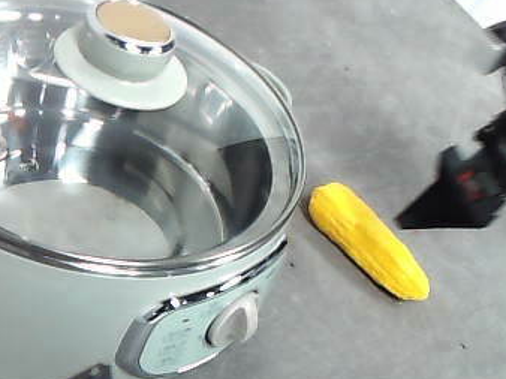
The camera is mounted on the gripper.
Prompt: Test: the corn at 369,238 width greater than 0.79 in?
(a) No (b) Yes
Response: b

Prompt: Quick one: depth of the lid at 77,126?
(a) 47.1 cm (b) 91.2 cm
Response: a

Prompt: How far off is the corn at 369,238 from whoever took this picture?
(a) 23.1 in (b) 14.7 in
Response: a

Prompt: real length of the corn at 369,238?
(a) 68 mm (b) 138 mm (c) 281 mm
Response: b

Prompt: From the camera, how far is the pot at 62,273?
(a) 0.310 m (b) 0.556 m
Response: a

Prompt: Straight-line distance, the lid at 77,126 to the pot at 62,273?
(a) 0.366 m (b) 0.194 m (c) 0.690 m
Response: b

